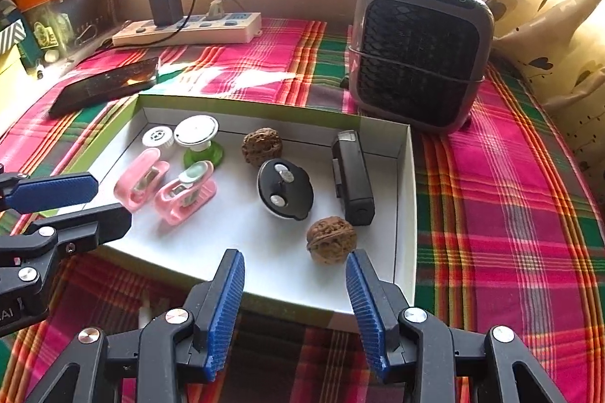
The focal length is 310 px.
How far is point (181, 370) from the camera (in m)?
0.063
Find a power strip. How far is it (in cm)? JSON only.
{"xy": [238, 26], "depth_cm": 38.1}
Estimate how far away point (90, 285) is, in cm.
16.5
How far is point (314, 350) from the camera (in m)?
0.145
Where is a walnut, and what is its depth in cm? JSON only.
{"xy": [331, 238], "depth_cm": 16.5}
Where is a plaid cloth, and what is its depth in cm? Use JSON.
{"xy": [512, 245], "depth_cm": 18.2}
